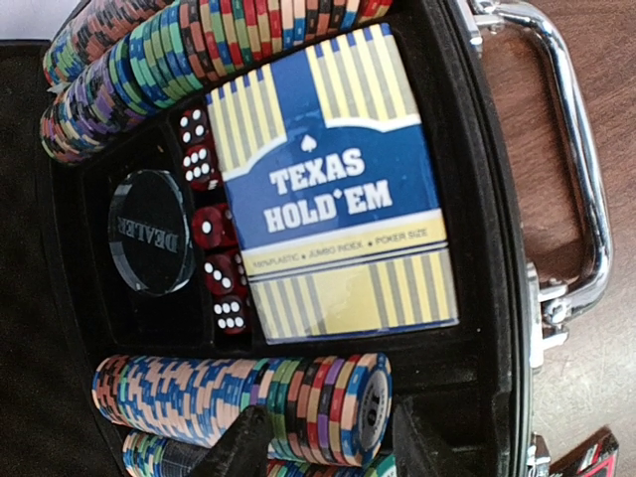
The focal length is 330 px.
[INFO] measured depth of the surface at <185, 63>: 9.6 centimeters
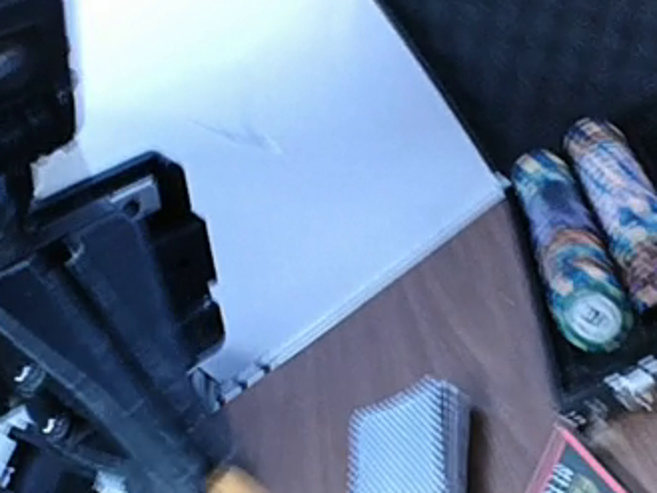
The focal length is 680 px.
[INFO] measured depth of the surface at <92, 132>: 54.6 centimeters
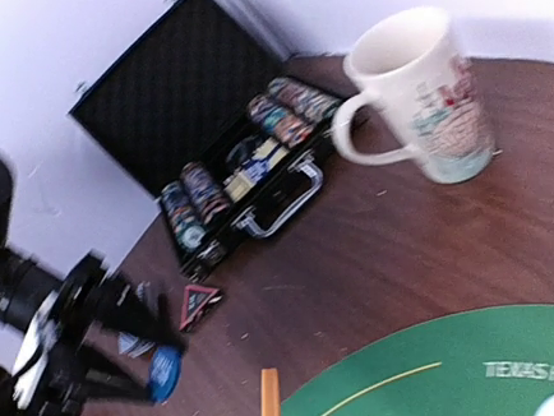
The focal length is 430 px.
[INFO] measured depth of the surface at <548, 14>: 34.5 centimeters
